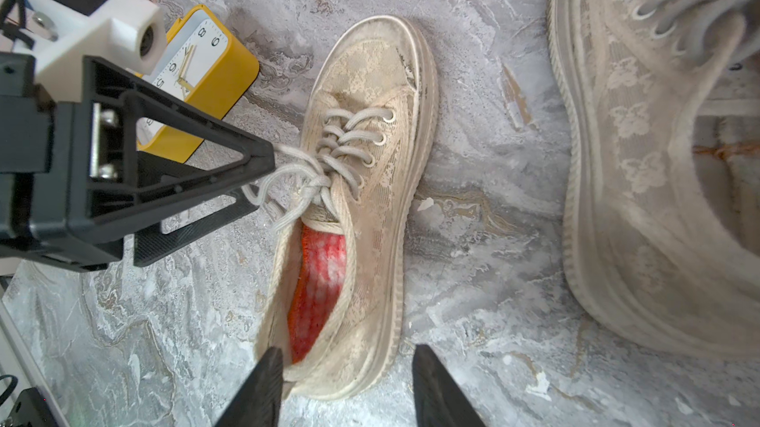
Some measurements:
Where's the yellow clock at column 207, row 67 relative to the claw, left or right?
left

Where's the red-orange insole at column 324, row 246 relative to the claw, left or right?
left

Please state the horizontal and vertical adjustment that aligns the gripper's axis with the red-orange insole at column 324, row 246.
1.8 cm left, then 2.1 cm down

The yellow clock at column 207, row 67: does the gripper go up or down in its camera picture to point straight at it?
up

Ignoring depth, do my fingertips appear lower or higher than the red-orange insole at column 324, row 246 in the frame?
lower

